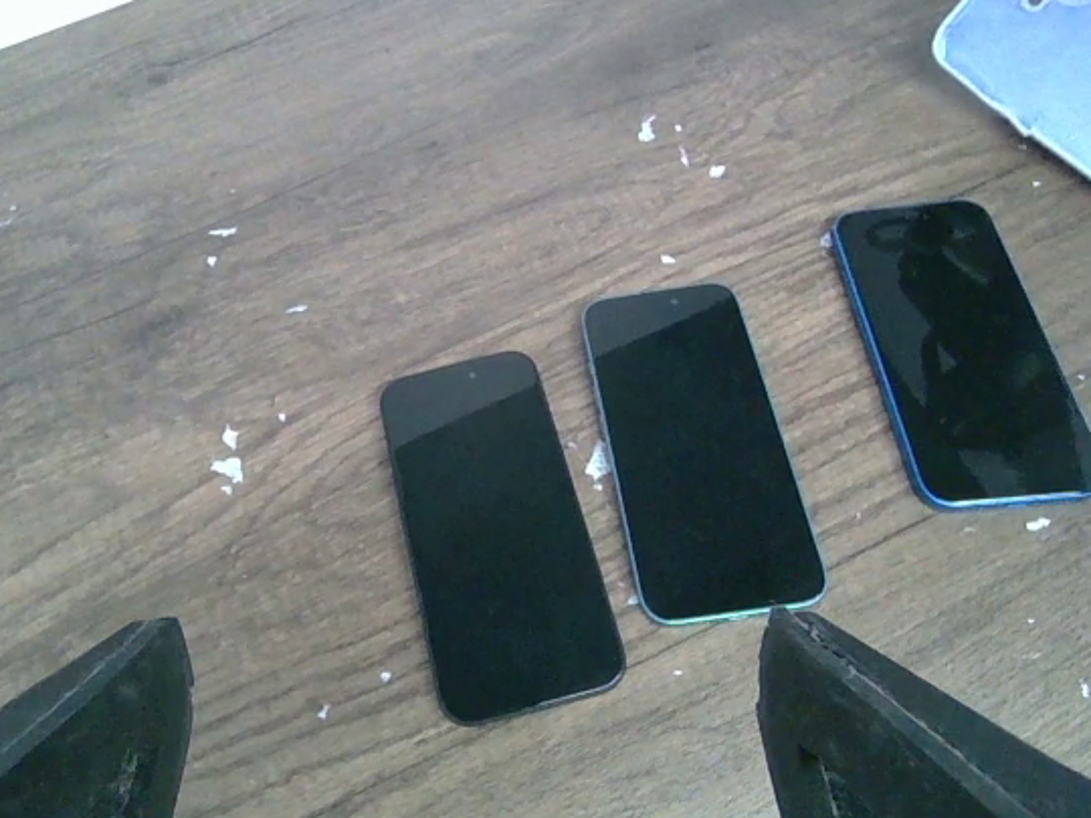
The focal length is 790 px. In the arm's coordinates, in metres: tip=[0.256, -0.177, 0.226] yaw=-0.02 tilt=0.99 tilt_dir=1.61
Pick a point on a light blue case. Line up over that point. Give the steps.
Light blue case: pixel (1023, 39)
Where the gripper would land: (537, 792)
Gap right in the picture ~ 0.253 m
Gap up in the picture ~ 0.314 m
Picture right, in the arm's axes = (cos(yaw), sin(yaw)) = (cos(-0.02), sin(-0.02)) = (1.000, -0.020)
Picture up, in the arm's axes = (-sin(yaw), cos(yaw)) = (0.020, 1.000)
Move = gap right * picture right + gap up * picture up = 0.253 * (1.000, -0.020) + 0.314 * (0.020, 1.000) = (0.259, 0.309) m
Goal = tip + move = (0.256, -0.177) + (0.259, 0.309) = (0.515, 0.132) m
Distance to move = sqrt(0.259**2 + 0.309**2) = 0.403 m
Lined up before the move (within 0.02 m)? 0.403 >= 0.02, so no
